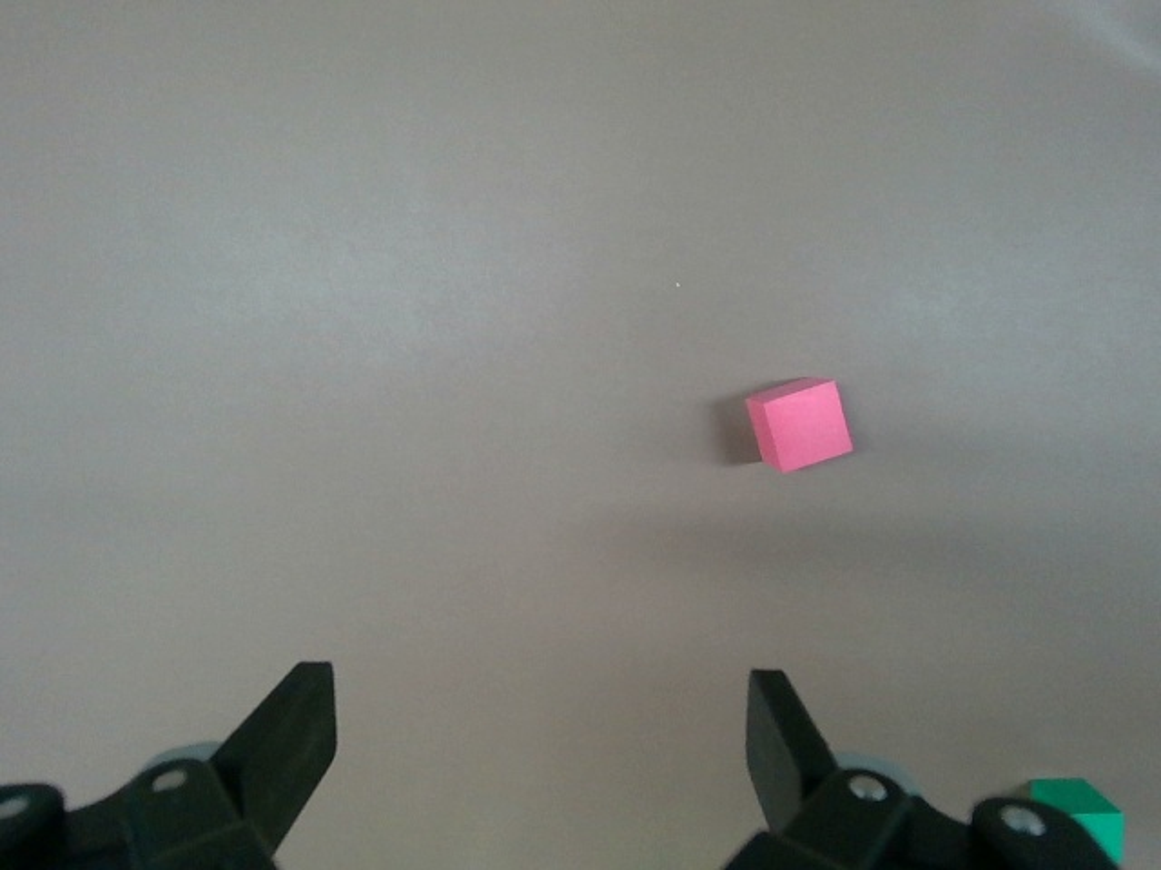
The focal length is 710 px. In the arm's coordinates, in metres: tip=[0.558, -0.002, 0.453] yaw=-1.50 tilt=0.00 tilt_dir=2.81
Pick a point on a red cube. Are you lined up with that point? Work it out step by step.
Red cube: at (799, 426)
Going straight down, the gripper lands at: (576, 466)
Error right in the picture ≈ 0.178 m
Error up in the picture ≈ 0.035 m
Picture right, in the arm's axes = (cos(yaw), sin(yaw)) = (cos(-1.50), sin(-1.50)) = (0.071, -0.997)
Picture up, in the arm's axes = (-sin(yaw), cos(yaw)) = (0.997, 0.071)
Move = error right × picture right + error up × picture up = 0.178 × (0.071, -0.997) + 0.035 × (0.997, 0.071) = (0.048, -0.175) m
Target = tip + move = (0.558, -0.002) + (0.048, -0.175) = (0.606, -0.177) m
Length of the move = √(0.048² + (-0.175)²) = 0.181 m
Lined up (within 0.02 m)? 0.181 ≥ 0.02, so no
